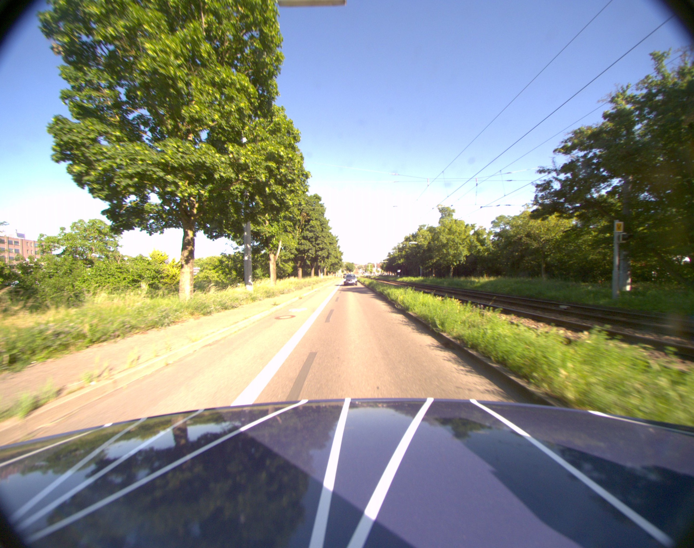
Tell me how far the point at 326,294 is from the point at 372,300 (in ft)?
20.9

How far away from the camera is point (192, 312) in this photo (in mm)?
8440

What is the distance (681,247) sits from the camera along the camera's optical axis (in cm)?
1294

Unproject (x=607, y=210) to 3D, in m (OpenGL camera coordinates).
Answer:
(17.43, 4.46, -16.38)

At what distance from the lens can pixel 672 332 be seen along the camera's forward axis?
653 cm

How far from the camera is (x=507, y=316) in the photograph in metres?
9.05

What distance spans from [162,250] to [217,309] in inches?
1385

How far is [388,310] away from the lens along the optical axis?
10.8 metres

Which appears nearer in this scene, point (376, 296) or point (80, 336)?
point (80, 336)

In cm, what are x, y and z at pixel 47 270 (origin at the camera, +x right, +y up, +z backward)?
(-3552, 68, -2875)

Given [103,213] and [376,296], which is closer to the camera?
[103,213]

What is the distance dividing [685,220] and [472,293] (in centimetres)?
1035

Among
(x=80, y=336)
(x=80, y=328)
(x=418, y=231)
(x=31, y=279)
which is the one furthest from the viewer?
(x=418, y=231)

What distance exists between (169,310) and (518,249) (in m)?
39.8

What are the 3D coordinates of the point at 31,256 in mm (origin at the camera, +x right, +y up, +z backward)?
(-36362, 2334, -27946)

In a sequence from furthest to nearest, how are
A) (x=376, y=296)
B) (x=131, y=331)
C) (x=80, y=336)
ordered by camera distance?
(x=376, y=296) → (x=131, y=331) → (x=80, y=336)

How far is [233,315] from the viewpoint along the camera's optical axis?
383 inches

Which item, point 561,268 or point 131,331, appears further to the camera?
point 561,268

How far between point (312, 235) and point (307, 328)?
23756 mm

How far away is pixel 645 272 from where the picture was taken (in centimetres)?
2101

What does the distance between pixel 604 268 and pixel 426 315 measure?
32.0 m

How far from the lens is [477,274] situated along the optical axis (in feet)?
156

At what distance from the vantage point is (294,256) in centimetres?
3082
